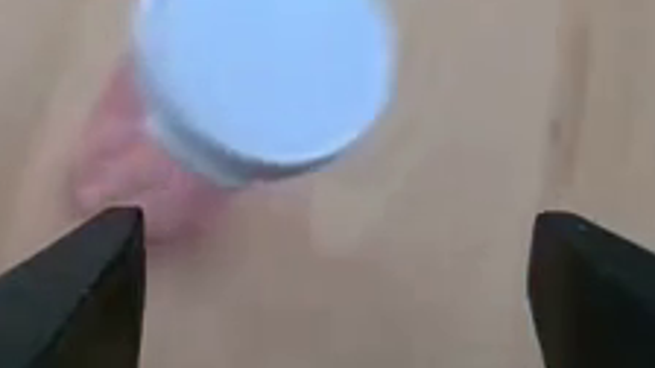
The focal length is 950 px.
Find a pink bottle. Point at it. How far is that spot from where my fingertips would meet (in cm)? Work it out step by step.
Where the fingertips would meet: at (357, 257), depth: about 11.0 cm
Pink bottle: at (217, 115), depth: about 8.4 cm
Ahead = object depth - fingertip depth = 8.4 - 11.0 = -2.6 cm
Right of the fingertips: about -1.5 cm
Down from the fingertips: about -1.7 cm
Total distance = sqrt(ahead^2 + right^2 + down^2) = sqrt((-2.6)^2 + (-1.5)^2 + (-1.7)^2) = 3.4 cm
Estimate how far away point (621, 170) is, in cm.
19.6
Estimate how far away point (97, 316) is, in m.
0.08
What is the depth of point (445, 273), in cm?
17.4
